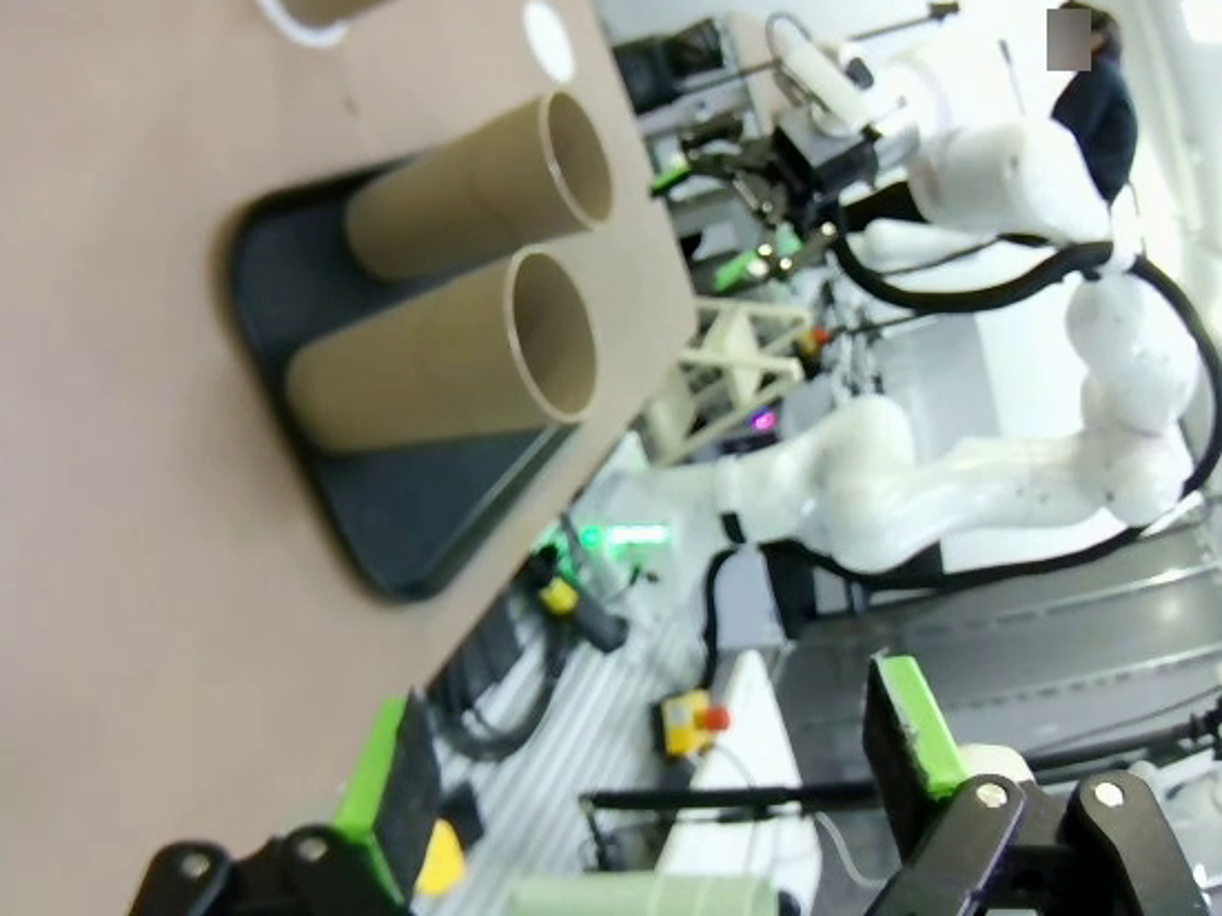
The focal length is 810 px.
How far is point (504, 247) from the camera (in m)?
0.47
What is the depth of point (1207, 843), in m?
1.89
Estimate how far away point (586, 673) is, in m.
0.95
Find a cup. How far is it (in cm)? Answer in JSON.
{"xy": [491, 351], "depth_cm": 35.3}
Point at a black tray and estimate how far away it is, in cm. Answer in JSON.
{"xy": [413, 511], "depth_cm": 50.8}
